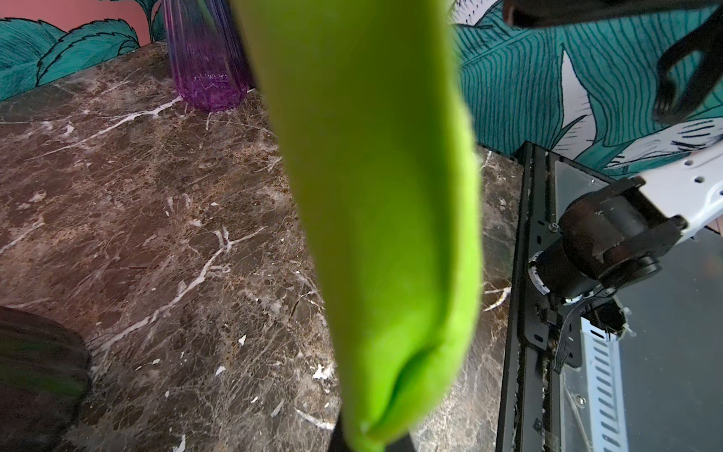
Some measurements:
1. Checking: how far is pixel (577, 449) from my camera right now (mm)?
276
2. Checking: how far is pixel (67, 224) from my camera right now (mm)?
311
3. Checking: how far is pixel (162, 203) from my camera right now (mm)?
345
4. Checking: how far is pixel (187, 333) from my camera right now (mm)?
274
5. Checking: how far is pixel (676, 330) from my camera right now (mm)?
373
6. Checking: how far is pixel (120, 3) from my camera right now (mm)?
490
